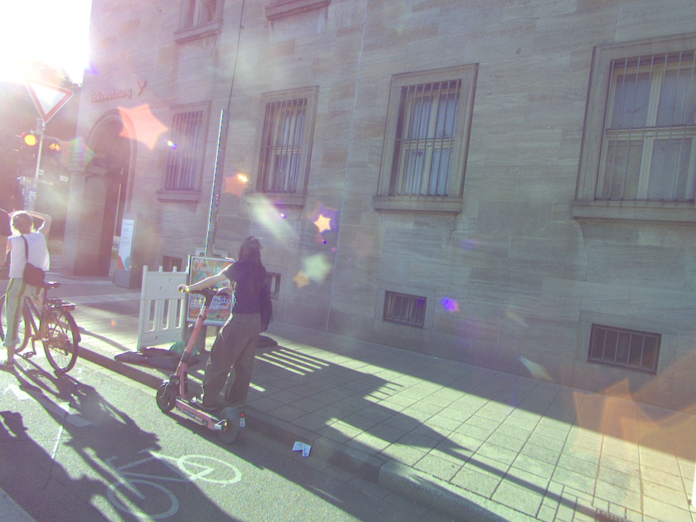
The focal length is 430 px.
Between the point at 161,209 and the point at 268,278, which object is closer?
the point at 268,278

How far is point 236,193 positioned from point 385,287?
4517mm

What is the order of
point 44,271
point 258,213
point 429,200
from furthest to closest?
point 258,213 → point 429,200 → point 44,271

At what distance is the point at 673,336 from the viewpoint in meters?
5.36

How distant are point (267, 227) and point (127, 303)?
3569 mm

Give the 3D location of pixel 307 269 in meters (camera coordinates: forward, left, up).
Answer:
(8.78, 0.82, -0.16)

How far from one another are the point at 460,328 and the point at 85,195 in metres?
12.8

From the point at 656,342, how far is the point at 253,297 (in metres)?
5.31

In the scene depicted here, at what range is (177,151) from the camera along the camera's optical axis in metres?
11.6

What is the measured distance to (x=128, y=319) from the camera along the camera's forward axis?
7929 millimetres

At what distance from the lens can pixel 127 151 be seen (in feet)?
49.8

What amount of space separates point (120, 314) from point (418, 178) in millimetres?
6222

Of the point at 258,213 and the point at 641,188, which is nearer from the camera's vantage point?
the point at 641,188

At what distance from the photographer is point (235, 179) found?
10.2 metres

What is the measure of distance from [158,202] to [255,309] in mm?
8977

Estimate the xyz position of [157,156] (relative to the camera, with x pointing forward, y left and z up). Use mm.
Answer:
(11911, 5134, 2699)

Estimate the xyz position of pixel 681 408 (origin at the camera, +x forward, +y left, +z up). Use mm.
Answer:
(5231, -4241, -1803)

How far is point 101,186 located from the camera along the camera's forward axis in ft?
47.3

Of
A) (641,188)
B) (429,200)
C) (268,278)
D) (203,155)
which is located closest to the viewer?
(268,278)

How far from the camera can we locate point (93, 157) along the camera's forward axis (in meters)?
14.2

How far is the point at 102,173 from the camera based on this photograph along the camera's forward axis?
47.0ft

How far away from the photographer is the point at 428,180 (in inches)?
305

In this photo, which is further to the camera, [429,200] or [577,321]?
[429,200]
